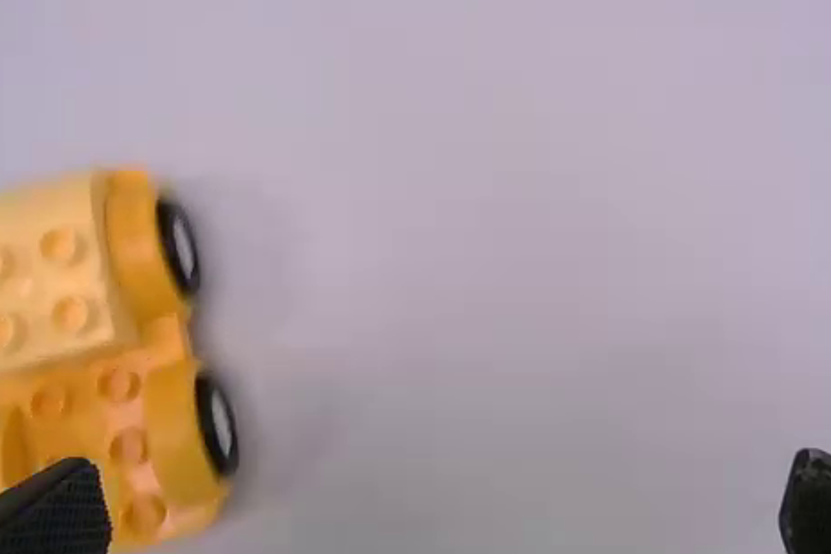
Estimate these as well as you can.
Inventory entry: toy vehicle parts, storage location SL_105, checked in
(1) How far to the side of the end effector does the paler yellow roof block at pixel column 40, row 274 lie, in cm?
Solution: 9.2 left
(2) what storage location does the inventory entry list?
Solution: The storage location listed is SL_105.
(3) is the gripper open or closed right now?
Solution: The gripper is open.
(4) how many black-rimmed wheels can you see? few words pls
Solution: Two wheels
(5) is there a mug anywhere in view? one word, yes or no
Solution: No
